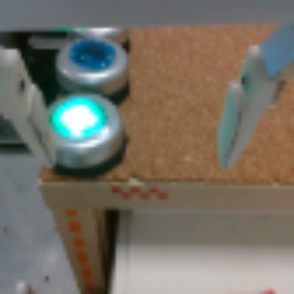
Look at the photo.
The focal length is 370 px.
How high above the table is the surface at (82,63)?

43 mm

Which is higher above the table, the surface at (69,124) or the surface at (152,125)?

The surface at (69,124)

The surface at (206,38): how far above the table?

0 mm

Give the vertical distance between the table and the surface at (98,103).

40 mm

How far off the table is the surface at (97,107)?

41 mm

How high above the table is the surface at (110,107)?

37 mm

